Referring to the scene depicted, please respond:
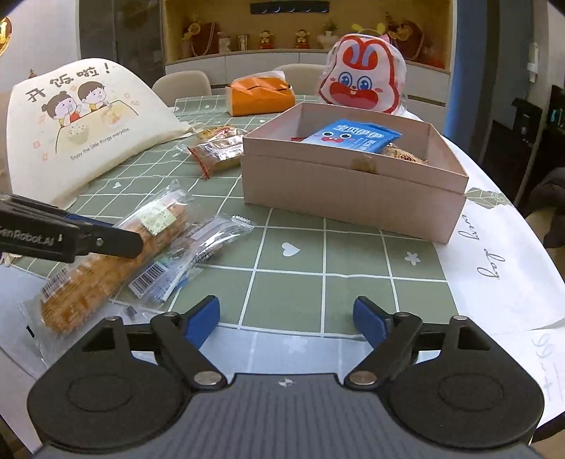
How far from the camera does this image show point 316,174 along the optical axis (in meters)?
0.218

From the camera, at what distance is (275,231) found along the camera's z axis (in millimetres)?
227

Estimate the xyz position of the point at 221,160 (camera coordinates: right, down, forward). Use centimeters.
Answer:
(-8.0, -9.6, 31.2)

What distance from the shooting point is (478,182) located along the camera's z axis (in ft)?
1.028

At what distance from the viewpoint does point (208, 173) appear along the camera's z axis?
0.307 m

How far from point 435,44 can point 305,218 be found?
163.2 centimetres

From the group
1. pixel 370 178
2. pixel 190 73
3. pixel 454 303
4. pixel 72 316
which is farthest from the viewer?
pixel 190 73

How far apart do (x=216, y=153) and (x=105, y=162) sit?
194mm

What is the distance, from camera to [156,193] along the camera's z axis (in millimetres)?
283

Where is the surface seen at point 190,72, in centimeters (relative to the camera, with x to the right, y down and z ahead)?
(-54.5, -94.0, 120.6)

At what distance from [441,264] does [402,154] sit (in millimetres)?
163

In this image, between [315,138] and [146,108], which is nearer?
[315,138]

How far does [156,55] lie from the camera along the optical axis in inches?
51.81

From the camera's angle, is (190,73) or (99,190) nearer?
(99,190)

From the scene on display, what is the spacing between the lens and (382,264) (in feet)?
0.640

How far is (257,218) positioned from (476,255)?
0.212 m

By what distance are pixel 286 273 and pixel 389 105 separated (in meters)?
0.518

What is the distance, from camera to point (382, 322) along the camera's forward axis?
0.099 metres

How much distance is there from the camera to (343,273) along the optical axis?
0.621 feet

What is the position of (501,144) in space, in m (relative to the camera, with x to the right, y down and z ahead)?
(1.811, -0.789, 1.562)

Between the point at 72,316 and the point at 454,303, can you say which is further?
the point at 454,303

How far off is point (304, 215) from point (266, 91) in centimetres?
44.8

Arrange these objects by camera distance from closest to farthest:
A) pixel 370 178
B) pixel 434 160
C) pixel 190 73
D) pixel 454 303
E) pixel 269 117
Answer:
1. pixel 454 303
2. pixel 370 178
3. pixel 434 160
4. pixel 269 117
5. pixel 190 73
